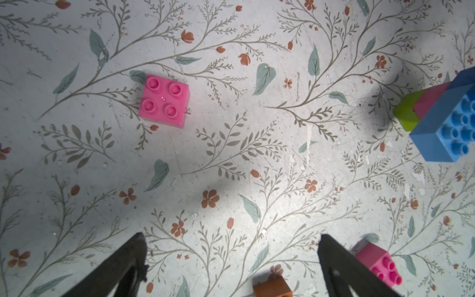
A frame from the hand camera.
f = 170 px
Seen from the camera, in which direction would pushing the pink brick at pixel (x=165, y=96) sideways never bring it nearer to the lime green brick at pixel (x=404, y=113): left or right?
[A] right
[B] left
[B]
If I stand where the camera is, which way do I move my hand to go from the pink brick at pixel (x=165, y=96) to the lime green brick at pixel (x=404, y=113), right or left?
[A] right
[B] left
[A]
To bring the camera into contact with one of the pink brick at pixel (x=165, y=96) or the lime green brick at pixel (x=404, y=113), which needs less travel?
[A] the pink brick
[B] the lime green brick
[A]
Which wording, farther from or closer to, turns 'the pink brick at pixel (x=165, y=96) is ___ the lens than the lime green brick at pixel (x=404, y=113)' into an incorrect statement?
[A] farther from
[B] closer to
[A]
